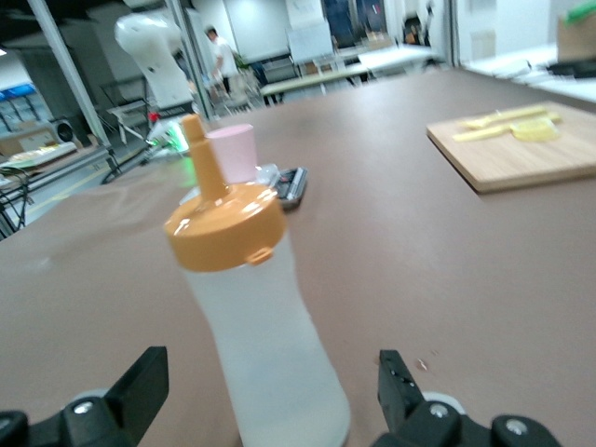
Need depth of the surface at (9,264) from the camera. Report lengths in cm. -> 61.3 cm, roughly.
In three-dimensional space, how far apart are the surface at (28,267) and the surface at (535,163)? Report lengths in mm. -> About 772 mm, straight-line.
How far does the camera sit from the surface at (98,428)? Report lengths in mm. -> Roughly 96 mm.
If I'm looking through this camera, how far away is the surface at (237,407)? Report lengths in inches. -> Depth: 7.4 in.
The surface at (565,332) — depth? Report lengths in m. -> The surface at (565,332) sits about 0.243 m away.
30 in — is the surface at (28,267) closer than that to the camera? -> Yes.
